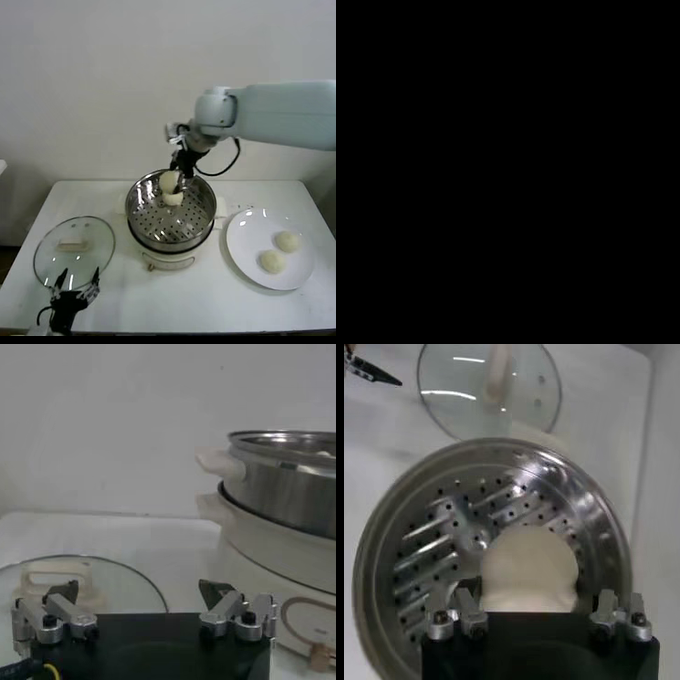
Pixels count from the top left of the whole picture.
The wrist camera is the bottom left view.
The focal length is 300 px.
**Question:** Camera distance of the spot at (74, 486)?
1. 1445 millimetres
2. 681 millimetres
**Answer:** 2

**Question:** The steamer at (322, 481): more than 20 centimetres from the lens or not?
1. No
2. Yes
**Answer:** 2

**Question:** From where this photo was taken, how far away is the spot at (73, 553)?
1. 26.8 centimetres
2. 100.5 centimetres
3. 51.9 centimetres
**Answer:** 3

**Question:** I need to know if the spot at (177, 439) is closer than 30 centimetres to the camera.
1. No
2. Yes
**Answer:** 1

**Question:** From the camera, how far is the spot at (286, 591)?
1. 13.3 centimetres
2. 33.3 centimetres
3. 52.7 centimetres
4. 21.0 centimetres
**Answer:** 2

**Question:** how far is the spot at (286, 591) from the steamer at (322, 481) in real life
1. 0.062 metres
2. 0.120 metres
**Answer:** 2

